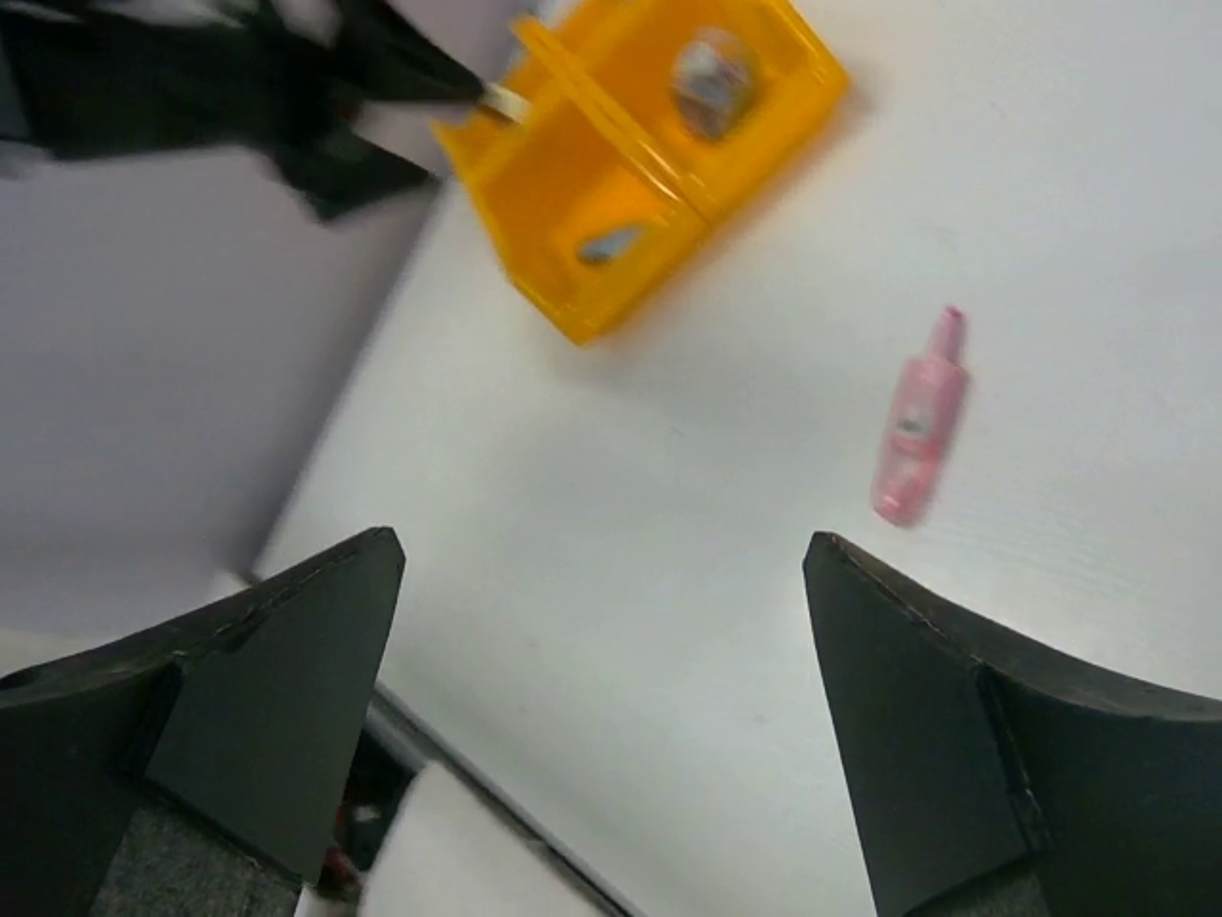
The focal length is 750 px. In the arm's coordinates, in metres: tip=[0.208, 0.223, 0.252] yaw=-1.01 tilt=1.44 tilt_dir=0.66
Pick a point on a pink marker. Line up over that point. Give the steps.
Pink marker: pixel (930, 386)
Going straight down, the gripper lands at: (970, 729)
Offset right in the image ≈ 0.021 m, ignoring height (the point only appears left of the landing spot because of the viewpoint)
Offset up in the image ≈ 0.153 m
Image right, in the arm's axes = (cos(yaw), sin(yaw)) = (cos(-1.01), sin(-1.01)) = (0.532, -0.847)
Image up, in the arm's axes = (-sin(yaw), cos(yaw)) = (0.847, 0.532)
Move = offset right * image right + offset up * image up = 0.021 * (0.532, -0.847) + 0.153 * (0.847, 0.532) = (0.141, 0.064) m
New position = tip + move = (0.208, 0.223) + (0.141, 0.064) = (0.349, 0.287) m
Length of the move = sqrt(0.141^2 + 0.064^2) = 0.155 m
Lined up to begin with (within 0.02 m)? 0.155 >= 0.02, so no
